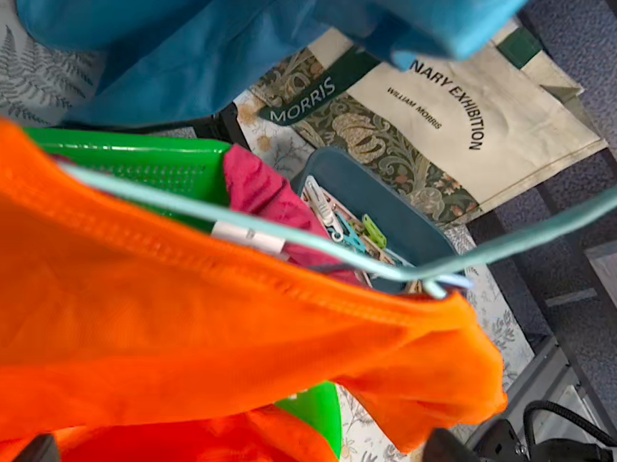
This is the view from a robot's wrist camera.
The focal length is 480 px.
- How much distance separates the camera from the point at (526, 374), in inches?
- 29.1 inches
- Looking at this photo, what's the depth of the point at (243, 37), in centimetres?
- 28.7 centimetres
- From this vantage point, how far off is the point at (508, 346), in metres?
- 0.739 metres
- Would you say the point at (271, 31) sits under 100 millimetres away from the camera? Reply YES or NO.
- NO
